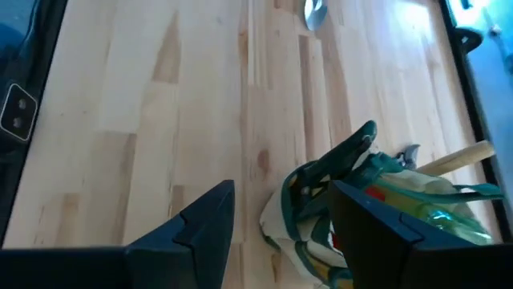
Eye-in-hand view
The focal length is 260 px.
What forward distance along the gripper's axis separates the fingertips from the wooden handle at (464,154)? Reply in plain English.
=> The wooden handle at (464,154) lies ahead of the gripper tips, along the gripper axis, by 15.1 centimeters.
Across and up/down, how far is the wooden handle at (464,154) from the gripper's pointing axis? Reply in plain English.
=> The sideways and vertical offset from the gripper's axis to the wooden handle at (464,154) is 20.1 centimeters to the right and 4.7 centimeters down.
